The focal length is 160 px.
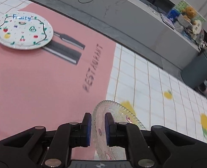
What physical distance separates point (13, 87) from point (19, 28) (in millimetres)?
160

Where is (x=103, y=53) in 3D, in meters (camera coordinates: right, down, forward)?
(0.001, -0.081, 0.412)

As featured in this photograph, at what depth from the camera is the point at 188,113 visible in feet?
1.468

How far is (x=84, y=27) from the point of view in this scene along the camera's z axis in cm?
44.6

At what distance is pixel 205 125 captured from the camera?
46.6 centimetres

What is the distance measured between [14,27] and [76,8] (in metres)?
1.146

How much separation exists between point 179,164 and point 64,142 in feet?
0.187

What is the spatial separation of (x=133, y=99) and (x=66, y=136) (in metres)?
0.293

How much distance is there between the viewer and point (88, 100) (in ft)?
0.989

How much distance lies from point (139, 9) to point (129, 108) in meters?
1.169

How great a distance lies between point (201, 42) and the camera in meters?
1.477

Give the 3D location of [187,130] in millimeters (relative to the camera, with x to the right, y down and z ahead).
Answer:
(242, 136, 398)

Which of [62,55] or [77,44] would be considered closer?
[62,55]

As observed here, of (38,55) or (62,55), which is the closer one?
(38,55)

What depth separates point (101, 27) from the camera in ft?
4.298

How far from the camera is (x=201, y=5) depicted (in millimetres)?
1280

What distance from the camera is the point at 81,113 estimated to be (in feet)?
0.912

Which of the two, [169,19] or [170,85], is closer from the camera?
[170,85]

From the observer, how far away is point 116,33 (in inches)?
53.76

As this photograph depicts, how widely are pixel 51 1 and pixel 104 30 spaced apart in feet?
1.816

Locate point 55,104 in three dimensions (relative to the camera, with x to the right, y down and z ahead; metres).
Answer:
(-0.083, 0.036, 0.263)

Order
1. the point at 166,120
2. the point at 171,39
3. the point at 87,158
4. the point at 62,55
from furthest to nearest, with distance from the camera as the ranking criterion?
the point at 171,39 > the point at 166,120 > the point at 62,55 > the point at 87,158

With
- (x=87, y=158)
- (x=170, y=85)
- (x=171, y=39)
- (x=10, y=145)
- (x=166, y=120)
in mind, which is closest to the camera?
(x=10, y=145)
